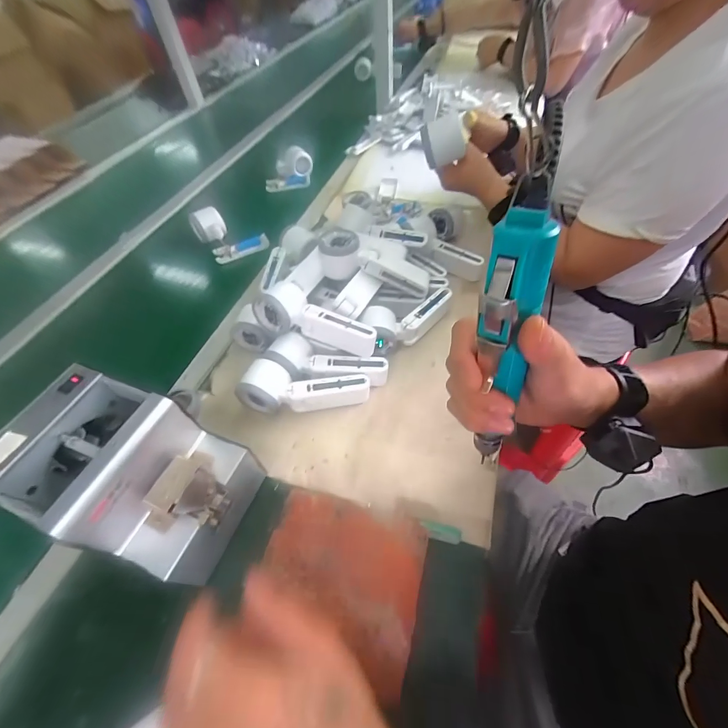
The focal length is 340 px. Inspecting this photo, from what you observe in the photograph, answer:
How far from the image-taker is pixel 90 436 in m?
0.339

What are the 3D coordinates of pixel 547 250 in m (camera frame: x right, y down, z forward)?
(0.095, -0.058, 0.177)

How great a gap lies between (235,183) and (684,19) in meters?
0.920

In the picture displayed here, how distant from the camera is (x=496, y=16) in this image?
1.524 meters

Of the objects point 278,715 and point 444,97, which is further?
point 444,97

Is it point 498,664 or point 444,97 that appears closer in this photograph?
point 498,664

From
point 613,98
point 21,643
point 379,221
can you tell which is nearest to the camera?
point 21,643

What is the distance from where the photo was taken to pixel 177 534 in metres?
0.300

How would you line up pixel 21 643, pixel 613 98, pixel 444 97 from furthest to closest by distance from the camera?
pixel 444 97 > pixel 613 98 > pixel 21 643

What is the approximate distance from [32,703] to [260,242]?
2.173ft

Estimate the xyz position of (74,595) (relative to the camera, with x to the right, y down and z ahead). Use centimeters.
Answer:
(-28.5, 22.8, 33.9)

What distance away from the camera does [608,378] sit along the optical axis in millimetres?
282

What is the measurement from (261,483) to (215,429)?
10.0cm

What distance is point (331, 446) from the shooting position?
423 mm

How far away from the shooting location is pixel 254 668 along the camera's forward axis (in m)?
0.200

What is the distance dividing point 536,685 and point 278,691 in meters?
0.354

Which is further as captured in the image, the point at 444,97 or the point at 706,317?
the point at 706,317

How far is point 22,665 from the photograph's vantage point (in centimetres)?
30.8

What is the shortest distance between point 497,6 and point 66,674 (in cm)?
230.1

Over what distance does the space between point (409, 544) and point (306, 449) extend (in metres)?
0.165

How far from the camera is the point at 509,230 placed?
0.591 ft

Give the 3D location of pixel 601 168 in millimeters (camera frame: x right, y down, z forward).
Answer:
(318, -262, 460)

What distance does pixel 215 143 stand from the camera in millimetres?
1455
